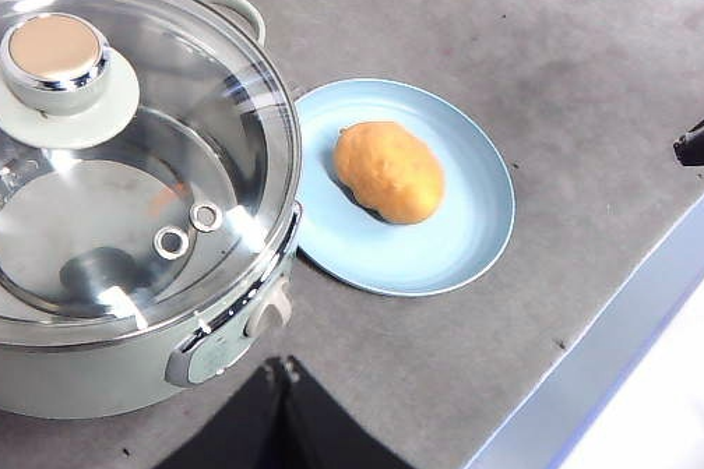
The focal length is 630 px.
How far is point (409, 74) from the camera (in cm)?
58.1
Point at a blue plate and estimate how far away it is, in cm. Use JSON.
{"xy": [433, 256], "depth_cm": 48.9}
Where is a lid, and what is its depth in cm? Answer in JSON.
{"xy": [14, 228], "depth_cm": 37.9}
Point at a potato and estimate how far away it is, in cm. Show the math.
Pixel: (390, 170)
Edge pixels: (339, 135), (437, 206)
Apparent span = √((437 − 339)² + (206 − 135)²) = 121 px
Actual span ≈ 9.1 cm
Depth = focal length × actual span / apparent span = 630 × 9.1 / 121 = 47.4 cm
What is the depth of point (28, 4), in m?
0.38
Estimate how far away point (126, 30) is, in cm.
39.2
